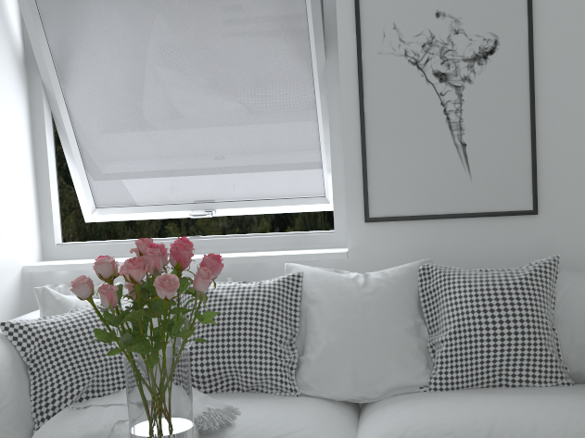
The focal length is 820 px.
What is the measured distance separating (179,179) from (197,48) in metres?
0.69

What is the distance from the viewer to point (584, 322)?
9.57ft

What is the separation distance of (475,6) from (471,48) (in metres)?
0.17

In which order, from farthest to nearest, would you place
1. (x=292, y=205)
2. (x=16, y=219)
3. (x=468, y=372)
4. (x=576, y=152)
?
(x=292, y=205)
(x=16, y=219)
(x=576, y=152)
(x=468, y=372)

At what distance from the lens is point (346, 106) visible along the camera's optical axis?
3.49 meters

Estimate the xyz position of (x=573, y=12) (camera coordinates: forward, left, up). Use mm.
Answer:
(3352, -1142, 839)

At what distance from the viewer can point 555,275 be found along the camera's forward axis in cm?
304

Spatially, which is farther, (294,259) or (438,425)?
(294,259)

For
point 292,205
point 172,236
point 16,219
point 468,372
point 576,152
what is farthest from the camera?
point 172,236

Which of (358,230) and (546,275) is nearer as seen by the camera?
(546,275)

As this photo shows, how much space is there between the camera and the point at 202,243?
12.3ft

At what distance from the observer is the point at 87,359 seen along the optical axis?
2.93 metres

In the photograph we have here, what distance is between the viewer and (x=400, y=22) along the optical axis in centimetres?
343

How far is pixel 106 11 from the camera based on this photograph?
3619 mm

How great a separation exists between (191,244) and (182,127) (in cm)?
185

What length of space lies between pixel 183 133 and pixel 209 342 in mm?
1229

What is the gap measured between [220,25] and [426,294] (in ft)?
4.87

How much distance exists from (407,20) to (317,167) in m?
0.85

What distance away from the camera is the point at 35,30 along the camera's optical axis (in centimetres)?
366

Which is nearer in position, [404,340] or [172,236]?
[404,340]

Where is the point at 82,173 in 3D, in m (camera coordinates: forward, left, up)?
(4.06, 1.03, 0.22)

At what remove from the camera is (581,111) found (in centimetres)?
337

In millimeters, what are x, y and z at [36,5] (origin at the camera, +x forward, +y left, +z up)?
(3629, 1105, 924)
